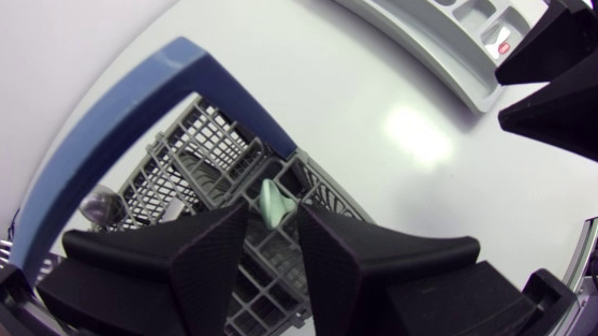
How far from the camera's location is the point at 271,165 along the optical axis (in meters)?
0.13

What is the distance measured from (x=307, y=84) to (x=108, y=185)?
338mm

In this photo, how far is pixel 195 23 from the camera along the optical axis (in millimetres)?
363

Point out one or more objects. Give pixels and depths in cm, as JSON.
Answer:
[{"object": "blue arched carry handle", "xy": [185, 56], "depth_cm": 5.1}]

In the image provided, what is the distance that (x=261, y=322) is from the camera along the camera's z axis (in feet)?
0.36

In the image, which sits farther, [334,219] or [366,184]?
[366,184]

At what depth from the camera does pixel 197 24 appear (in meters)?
0.36

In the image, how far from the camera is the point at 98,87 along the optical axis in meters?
0.38

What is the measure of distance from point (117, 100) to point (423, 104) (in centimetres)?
28.6

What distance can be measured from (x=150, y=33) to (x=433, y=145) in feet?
1.79

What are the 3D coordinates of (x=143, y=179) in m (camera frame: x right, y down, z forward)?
(-0.112, 0.011, 0.151)

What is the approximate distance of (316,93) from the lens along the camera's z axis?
0.911ft

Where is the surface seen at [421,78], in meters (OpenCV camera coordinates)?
(0.154, -0.105, 0.260)

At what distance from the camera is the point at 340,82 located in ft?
0.91

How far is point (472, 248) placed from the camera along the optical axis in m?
0.04

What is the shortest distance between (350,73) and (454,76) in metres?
0.13

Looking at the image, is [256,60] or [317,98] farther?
[256,60]

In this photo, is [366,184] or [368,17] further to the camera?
[368,17]
